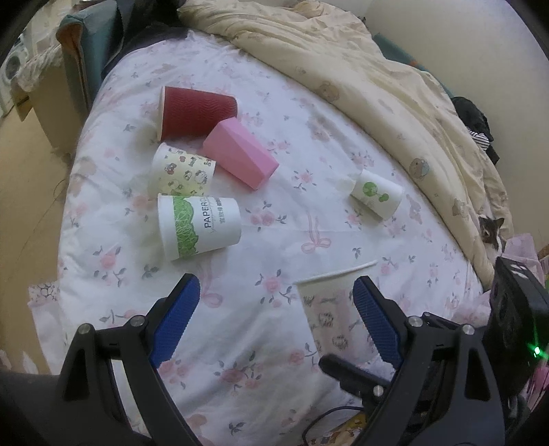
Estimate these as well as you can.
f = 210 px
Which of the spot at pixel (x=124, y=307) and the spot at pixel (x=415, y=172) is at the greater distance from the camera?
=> spot at pixel (x=415, y=172)
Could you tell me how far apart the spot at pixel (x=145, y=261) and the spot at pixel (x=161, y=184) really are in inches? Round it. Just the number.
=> 3
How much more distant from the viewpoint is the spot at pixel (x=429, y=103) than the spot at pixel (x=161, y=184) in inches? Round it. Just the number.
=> 13
